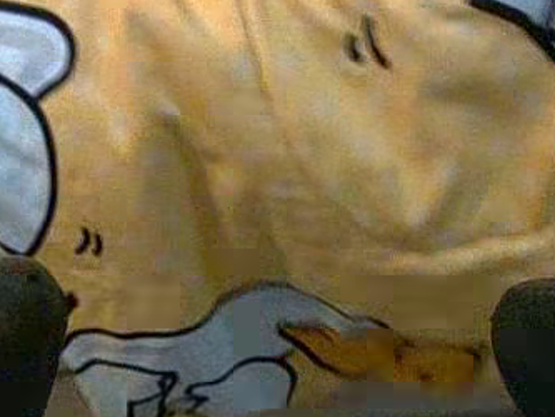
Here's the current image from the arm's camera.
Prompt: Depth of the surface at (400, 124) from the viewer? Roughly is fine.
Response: 34 centimeters

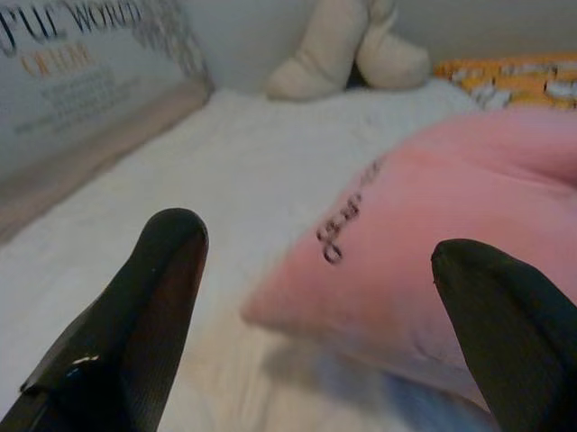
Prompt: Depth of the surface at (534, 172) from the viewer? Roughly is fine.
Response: 25 centimeters

